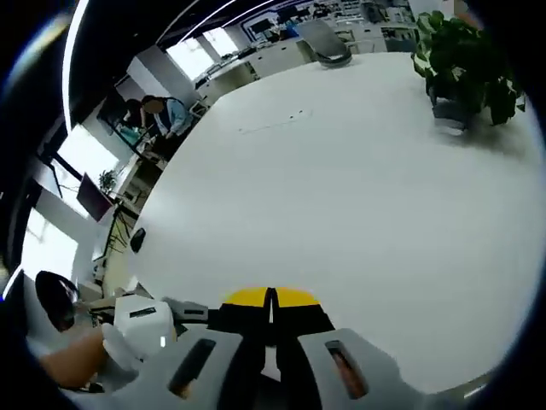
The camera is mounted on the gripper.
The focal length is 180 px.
1. Which of the point at (271,73) and the point at (255,133) is the camera farther from?
point at (271,73)
2. How far is the point at (301,58) from where the picture was taken in mm? A rough figure will do. Digits only.
1708
3. Estimate the distance between the camera and the point at (160,327). [mm] A rough figure will do. Digits only.
110
4. Can you see whether the point at (353,82) or the point at (321,180) is farther from the camera?
point at (353,82)
5. I want to know how far the point at (299,178) is from the camera. [mm] A rough figure will do. Digits only.
343
6. Between the point at (271,73) and the point at (255,133), how far is it in mm? A rough figure will do. Digits only.
2217
7. Can you measure the point at (160,327) to the point at (299,178) in mm? A rough figure will do. Digits only.
322
